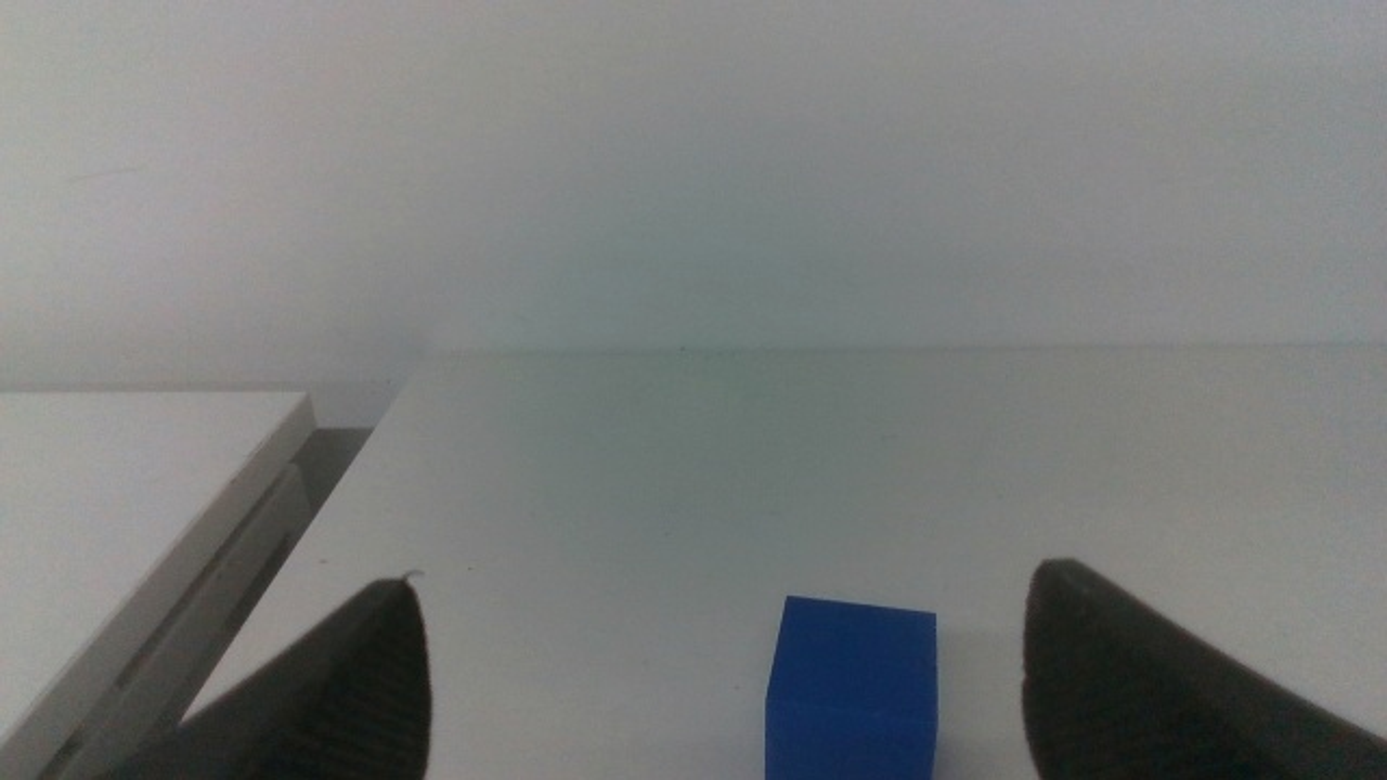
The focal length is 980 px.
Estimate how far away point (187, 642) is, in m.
0.470
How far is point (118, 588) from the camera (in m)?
0.433
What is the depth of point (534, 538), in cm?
46.0
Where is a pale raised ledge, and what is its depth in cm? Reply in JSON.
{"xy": [131, 499], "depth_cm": 49.9}
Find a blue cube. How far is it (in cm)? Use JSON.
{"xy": [854, 683], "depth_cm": 29.5}
